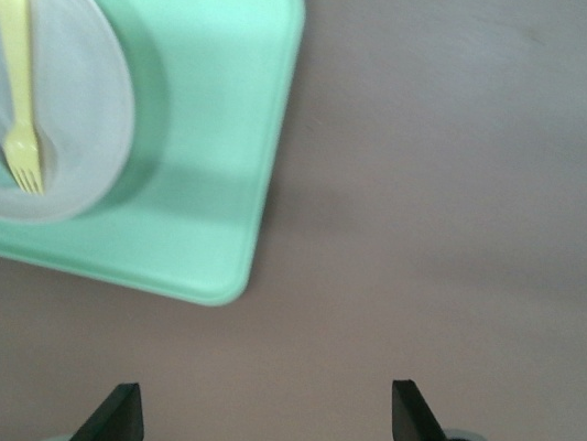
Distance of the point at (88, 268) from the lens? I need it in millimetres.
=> Estimated at 370 mm.
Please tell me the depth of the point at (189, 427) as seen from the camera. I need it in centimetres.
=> 43.5 cm from the camera.
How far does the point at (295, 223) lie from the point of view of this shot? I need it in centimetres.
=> Around 34.1 cm.
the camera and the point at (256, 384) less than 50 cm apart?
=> Yes.
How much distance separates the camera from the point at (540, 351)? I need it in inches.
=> 14.4 in, roughly.
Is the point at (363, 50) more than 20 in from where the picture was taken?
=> No.
